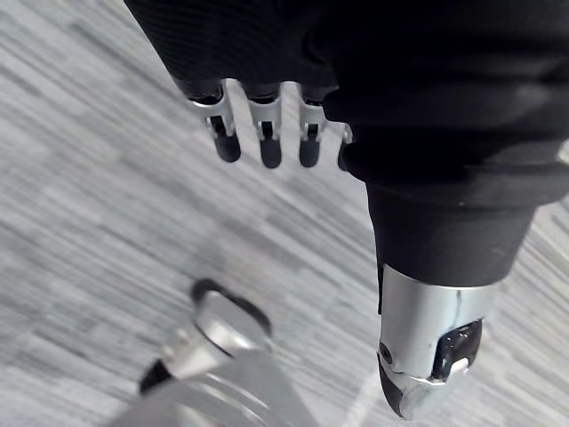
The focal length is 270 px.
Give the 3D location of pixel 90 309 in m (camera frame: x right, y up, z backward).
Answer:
(-0.422, -0.182, -0.564)

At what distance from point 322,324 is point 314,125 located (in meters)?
0.585

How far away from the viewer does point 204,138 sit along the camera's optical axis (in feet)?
1.865

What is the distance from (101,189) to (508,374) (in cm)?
126.6

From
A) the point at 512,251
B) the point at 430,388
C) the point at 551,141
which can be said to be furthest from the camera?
the point at 430,388

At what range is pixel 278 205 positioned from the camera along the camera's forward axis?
0.613 meters

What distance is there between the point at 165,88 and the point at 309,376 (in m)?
0.750

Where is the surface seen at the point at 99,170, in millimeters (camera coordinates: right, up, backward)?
(-387, 103, -541)

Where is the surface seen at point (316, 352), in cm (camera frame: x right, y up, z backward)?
(6.4, -33.5, -68.9)

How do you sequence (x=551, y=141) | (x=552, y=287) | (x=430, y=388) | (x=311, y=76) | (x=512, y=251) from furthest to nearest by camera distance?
(x=552, y=287)
(x=311, y=76)
(x=430, y=388)
(x=512, y=251)
(x=551, y=141)

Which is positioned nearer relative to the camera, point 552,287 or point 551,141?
point 551,141

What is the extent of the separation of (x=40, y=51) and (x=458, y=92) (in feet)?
2.440

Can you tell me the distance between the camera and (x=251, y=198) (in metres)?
0.599

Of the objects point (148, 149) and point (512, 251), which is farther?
point (148, 149)

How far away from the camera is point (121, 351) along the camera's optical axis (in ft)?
1.928

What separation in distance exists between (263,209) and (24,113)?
49.2 cm

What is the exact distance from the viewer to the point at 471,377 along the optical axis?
32.36 inches

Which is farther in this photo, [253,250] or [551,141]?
[253,250]

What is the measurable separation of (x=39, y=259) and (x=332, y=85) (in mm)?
662

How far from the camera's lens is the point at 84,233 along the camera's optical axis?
0.546 meters

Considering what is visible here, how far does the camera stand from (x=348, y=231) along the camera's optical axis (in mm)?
657

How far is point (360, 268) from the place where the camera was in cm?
68.0

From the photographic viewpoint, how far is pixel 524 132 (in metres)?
0.064
